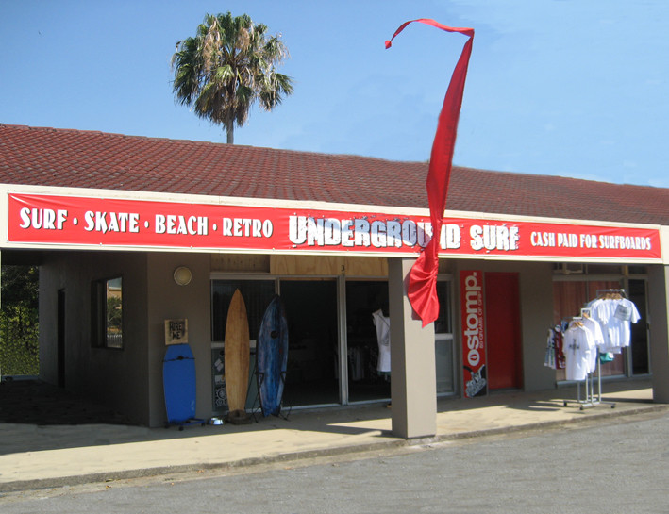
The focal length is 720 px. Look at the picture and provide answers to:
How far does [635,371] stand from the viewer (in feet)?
51.9

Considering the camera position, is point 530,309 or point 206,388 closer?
point 206,388

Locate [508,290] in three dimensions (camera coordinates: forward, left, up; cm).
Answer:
(1403, -340, -65)

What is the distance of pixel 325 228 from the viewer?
9305 mm

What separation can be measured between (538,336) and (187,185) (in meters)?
7.75

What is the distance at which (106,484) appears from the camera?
7.59 m

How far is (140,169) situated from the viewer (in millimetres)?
10820

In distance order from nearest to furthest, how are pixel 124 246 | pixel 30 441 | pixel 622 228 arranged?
pixel 124 246 → pixel 30 441 → pixel 622 228

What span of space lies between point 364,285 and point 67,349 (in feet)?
24.0

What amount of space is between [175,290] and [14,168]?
288 cm

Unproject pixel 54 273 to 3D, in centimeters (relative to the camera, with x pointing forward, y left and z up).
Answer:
(1719, 672, -38)

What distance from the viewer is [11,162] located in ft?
32.3

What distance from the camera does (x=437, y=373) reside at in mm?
13141

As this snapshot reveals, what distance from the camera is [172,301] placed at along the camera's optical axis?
10.8 meters

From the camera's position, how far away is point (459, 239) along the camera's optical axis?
33.6ft

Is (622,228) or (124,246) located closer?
(124,246)

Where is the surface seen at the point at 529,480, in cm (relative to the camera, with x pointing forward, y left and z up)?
(718, -196, -224)

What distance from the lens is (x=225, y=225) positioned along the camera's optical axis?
28.5 feet

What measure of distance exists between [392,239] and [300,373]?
703 cm

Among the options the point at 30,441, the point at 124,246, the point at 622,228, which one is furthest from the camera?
the point at 622,228

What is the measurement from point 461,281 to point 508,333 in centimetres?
155

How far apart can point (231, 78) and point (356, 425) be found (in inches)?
787

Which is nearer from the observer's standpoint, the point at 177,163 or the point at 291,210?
the point at 291,210
